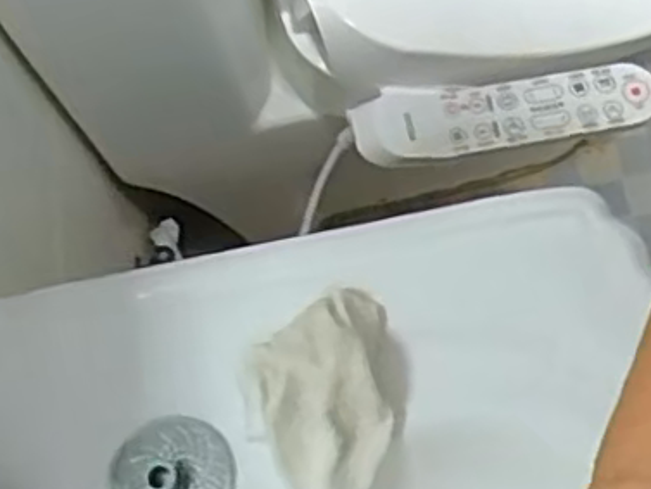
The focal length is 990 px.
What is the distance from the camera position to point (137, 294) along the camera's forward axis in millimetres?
498

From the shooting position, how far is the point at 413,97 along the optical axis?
0.78m

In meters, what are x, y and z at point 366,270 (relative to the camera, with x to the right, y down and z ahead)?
(0.020, 0.012, 0.475)

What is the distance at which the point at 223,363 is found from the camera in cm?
47.9

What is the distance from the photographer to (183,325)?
0.49 m

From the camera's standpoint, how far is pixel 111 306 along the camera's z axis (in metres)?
0.50

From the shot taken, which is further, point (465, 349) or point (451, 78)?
point (451, 78)

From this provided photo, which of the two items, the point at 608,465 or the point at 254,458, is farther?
the point at 254,458

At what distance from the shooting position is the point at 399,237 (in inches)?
18.85

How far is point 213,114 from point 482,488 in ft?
1.42

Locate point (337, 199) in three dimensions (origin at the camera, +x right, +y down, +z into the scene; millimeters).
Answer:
(15, -52, 1145)

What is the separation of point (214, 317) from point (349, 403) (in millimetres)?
85

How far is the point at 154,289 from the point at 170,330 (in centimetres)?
2.2

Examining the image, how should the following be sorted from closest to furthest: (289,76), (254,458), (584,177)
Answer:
1. (254,458)
2. (289,76)
3. (584,177)

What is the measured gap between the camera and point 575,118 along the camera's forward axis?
77.0 cm

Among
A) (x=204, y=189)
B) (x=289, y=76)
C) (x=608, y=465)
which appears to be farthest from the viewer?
(x=204, y=189)

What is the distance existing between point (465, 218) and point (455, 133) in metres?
0.31

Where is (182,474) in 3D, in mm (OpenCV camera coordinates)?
(-63, 103, 467)

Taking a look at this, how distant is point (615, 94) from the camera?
2.533ft

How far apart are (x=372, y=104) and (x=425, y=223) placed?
0.30 metres

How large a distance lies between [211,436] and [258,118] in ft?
1.41

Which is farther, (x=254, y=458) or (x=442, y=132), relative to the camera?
(x=442, y=132)

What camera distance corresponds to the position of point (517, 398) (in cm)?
46.4
